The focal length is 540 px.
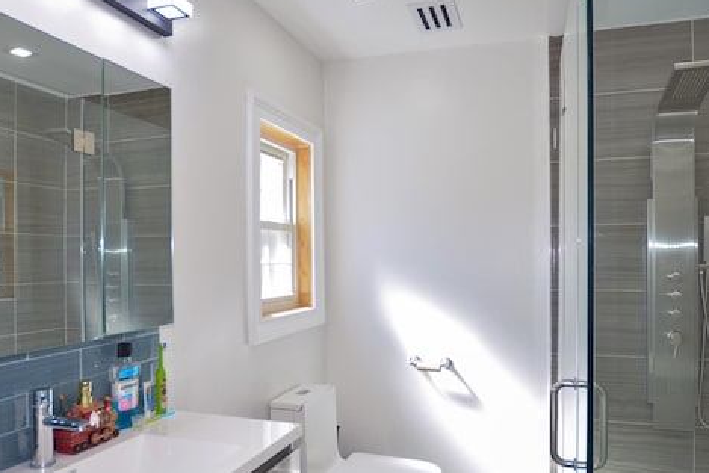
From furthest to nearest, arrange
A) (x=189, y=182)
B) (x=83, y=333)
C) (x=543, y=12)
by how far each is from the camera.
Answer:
(x=543, y=12) → (x=189, y=182) → (x=83, y=333)

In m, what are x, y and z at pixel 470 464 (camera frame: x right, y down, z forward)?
(0.60, 1.18, 2.74)

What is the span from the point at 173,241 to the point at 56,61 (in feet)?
2.05

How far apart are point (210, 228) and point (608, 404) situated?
5.35ft

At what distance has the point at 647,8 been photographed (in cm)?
211

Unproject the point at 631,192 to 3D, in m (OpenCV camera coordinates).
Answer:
(1.08, -0.17, 2.11)

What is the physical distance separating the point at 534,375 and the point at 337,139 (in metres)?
1.62

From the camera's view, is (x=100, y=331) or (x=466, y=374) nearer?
(x=100, y=331)

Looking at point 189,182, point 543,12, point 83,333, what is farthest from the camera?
point 543,12

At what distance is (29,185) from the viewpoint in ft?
4.27

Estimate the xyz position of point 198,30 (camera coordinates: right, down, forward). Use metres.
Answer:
(-0.55, -0.73, 1.96)

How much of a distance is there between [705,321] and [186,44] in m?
2.23

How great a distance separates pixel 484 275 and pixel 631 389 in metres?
0.87

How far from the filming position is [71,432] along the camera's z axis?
1.33 meters

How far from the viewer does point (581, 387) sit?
144 cm

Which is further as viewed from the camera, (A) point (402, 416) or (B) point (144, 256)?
(A) point (402, 416)

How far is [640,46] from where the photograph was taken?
2184 mm

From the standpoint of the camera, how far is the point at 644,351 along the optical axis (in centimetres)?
209

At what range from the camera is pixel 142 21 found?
163 cm

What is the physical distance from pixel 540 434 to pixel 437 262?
99cm

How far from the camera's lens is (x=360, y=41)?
279 centimetres

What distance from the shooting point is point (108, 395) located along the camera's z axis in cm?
151

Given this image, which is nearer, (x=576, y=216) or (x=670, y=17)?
(x=576, y=216)
